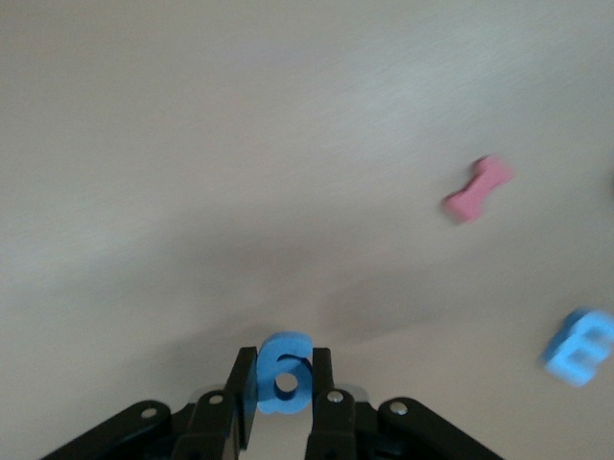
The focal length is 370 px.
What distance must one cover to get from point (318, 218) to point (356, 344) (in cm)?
6.9

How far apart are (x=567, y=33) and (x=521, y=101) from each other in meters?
0.036

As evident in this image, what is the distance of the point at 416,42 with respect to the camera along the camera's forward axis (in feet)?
0.573

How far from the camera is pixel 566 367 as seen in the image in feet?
0.608

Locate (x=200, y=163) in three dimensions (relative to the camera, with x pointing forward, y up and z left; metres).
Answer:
(0.186, 0.034, 0.055)

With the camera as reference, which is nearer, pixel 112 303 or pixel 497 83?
pixel 497 83

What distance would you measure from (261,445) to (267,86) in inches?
7.52

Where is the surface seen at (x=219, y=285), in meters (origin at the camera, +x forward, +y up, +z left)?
(0.194, -0.028, 0.047)

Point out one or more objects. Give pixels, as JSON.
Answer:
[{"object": "blue letter", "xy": [285, 384]}]

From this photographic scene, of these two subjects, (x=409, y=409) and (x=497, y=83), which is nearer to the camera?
(x=409, y=409)

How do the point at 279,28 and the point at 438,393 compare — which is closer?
the point at 279,28

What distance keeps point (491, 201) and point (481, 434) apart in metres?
0.126

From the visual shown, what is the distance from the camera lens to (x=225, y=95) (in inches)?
7.12

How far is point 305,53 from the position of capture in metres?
0.177

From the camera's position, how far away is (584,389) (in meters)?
0.194

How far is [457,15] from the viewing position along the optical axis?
6.79 inches

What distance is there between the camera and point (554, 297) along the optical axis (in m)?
0.189

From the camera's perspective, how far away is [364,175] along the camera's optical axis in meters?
0.184
